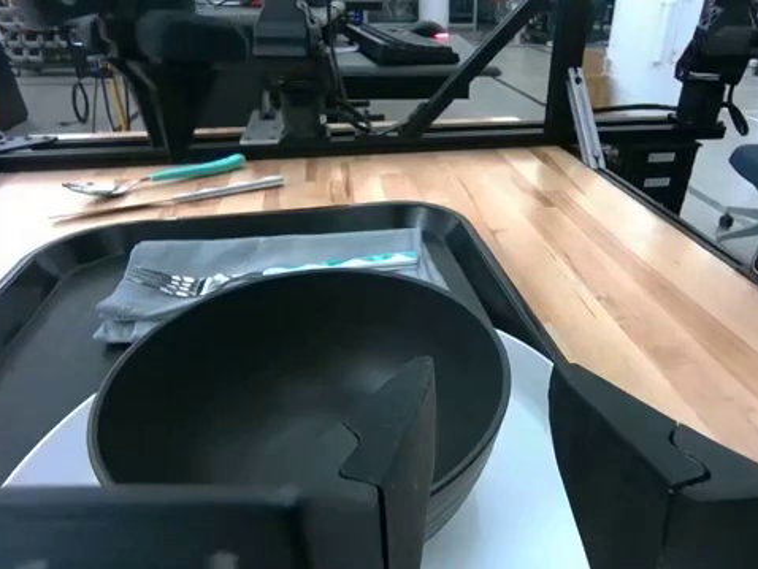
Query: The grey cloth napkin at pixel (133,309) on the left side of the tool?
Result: yep
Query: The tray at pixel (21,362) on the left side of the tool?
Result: yep
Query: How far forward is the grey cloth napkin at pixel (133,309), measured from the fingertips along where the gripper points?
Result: The grey cloth napkin at pixel (133,309): 0.225 meters.
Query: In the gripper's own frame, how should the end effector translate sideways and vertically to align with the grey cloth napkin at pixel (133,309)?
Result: Shift 0.224 meters to the left and 0.076 meters down.
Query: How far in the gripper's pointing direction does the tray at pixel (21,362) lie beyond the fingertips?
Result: About 0.200 meters, forward only.
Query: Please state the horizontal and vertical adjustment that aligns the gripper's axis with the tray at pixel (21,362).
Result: In the gripper's frame, pointing the fingers straight at the tray at pixel (21,362) calls for a shift of 0.291 meters to the left and 0.103 meters down.
